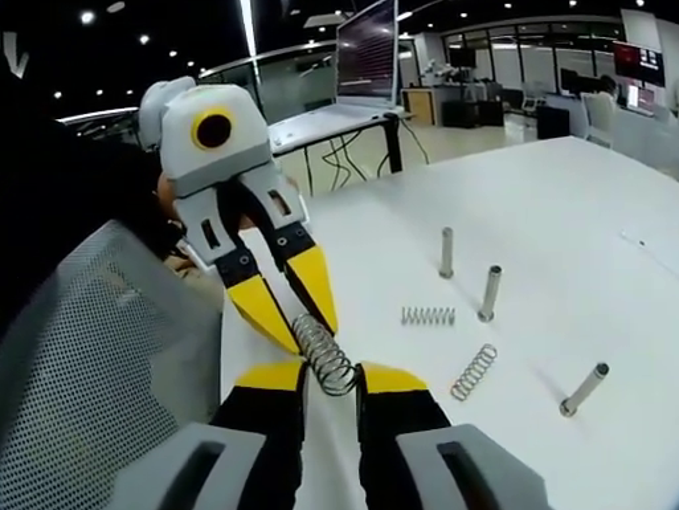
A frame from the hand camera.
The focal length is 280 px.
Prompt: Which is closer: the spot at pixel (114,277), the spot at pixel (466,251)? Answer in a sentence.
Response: The spot at pixel (114,277) is in front.

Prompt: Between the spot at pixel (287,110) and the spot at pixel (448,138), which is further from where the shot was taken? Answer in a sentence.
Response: That would be the spot at pixel (287,110).

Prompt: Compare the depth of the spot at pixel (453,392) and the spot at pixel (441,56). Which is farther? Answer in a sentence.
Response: The spot at pixel (441,56) is further away.

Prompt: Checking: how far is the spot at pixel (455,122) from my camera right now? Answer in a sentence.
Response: That's 4.21 metres.

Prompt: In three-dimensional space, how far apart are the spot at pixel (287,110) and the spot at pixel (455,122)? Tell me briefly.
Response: Close to 3.32 metres.

